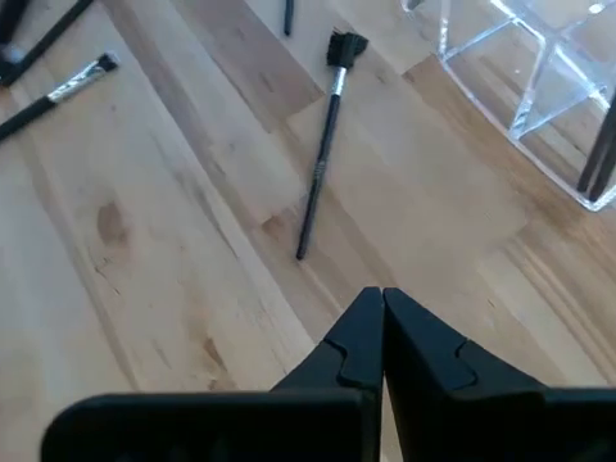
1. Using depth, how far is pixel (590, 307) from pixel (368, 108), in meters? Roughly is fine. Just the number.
0.16
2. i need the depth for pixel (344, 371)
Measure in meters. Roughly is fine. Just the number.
0.06
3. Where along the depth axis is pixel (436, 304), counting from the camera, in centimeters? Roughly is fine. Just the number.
20
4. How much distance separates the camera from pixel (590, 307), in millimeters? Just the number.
186
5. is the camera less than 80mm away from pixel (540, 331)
No
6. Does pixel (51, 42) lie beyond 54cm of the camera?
No
